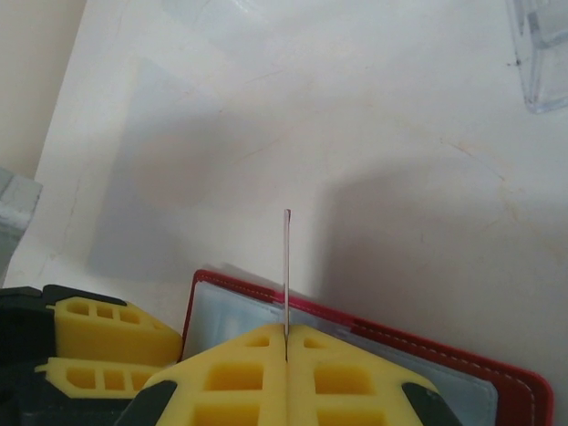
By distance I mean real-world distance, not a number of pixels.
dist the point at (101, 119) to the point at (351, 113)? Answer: 31.5cm
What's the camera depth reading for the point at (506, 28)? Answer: 12.0cm
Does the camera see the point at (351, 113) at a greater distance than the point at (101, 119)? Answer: no
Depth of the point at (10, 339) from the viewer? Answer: 14.8cm
